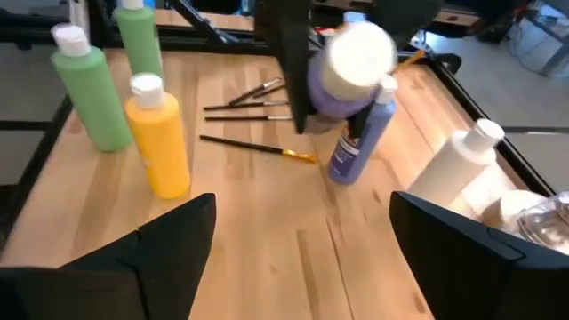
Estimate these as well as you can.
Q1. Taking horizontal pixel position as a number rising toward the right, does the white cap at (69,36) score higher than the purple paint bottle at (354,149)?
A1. no

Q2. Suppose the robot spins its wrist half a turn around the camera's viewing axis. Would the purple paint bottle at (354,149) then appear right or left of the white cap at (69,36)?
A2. left

